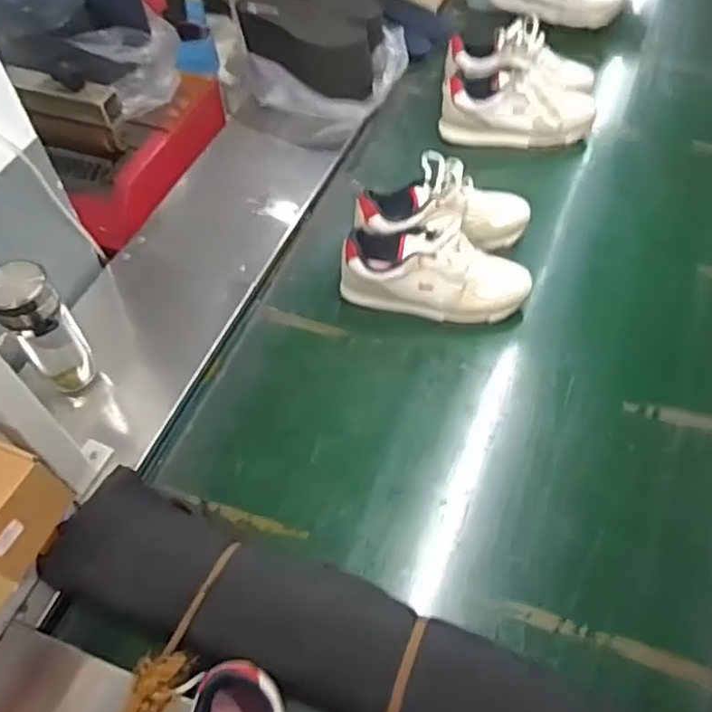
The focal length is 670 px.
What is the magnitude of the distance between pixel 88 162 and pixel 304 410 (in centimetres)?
57.6

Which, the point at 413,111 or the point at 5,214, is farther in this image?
the point at 413,111

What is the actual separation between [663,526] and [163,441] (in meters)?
0.667

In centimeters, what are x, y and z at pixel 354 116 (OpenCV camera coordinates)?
(-0.2, -45.5, 133.2)

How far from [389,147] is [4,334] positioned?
2.521 feet

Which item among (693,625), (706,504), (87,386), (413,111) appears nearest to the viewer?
(693,625)

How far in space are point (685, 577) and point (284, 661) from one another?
0.494 meters

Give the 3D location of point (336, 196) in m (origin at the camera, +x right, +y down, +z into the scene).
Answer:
(-0.034, -0.277, 1.215)

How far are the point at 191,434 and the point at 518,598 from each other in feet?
1.585

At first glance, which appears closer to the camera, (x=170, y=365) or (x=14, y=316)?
(x=14, y=316)

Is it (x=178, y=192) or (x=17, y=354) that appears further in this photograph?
(x=178, y=192)

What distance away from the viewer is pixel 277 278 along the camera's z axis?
43.32 inches

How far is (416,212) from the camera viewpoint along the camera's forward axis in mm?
1047

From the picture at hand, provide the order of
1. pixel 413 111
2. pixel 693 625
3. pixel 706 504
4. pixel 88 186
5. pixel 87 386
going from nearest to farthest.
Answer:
pixel 693 625
pixel 706 504
pixel 87 386
pixel 88 186
pixel 413 111

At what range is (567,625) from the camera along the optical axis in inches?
30.19

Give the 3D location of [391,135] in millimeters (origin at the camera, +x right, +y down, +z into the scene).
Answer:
(70, -422, 1337)

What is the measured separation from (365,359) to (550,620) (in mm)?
444

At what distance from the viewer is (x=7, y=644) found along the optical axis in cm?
74.2

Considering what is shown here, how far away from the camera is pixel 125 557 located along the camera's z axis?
0.821 metres

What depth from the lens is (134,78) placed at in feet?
4.146

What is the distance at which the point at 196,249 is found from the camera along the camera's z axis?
1.234m

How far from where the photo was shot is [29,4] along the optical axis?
3.557ft

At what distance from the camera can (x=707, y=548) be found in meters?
0.799
